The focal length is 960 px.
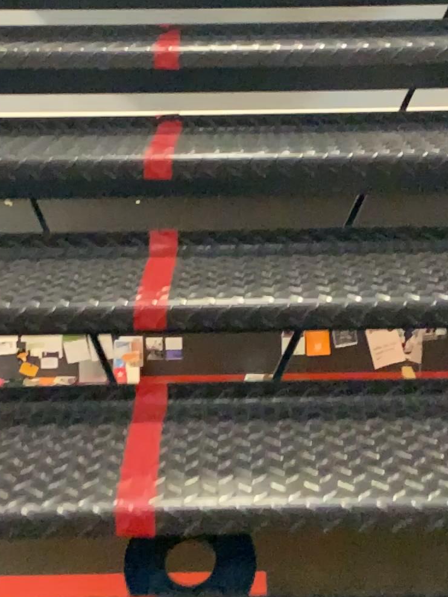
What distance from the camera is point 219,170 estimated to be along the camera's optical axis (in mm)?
1693

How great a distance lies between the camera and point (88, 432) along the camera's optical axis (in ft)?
4.63

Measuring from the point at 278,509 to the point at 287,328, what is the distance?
12.9 inches

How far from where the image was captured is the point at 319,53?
82.4 inches

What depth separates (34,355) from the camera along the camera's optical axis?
1440 mm

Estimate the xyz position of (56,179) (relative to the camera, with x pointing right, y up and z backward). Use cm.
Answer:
(-30, 21, -171)

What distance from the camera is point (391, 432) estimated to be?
1.38 meters

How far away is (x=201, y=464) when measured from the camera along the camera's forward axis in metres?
1.31

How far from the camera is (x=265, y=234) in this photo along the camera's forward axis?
67.7 inches

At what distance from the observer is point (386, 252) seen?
64.7 inches

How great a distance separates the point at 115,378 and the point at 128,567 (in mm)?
280

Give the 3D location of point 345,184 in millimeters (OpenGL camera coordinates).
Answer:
(224, 210, -1741)

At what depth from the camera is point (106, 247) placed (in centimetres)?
170

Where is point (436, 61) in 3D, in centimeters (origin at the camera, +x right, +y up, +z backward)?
(46, 52, -206)
